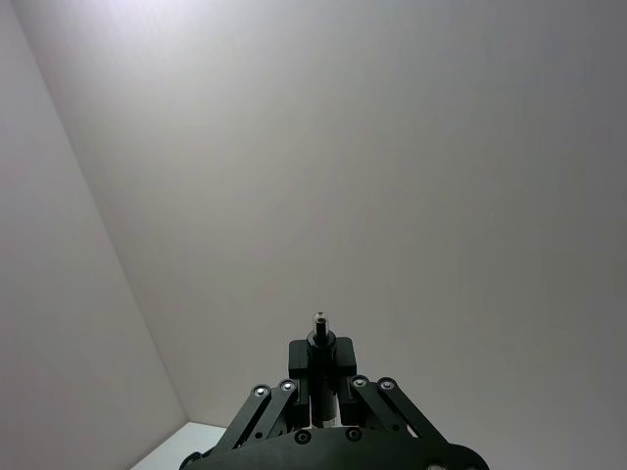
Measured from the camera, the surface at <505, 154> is 0.385 metres away.
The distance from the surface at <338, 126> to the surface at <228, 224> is 0.264 metres.
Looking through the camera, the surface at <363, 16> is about 0.419 metres away.
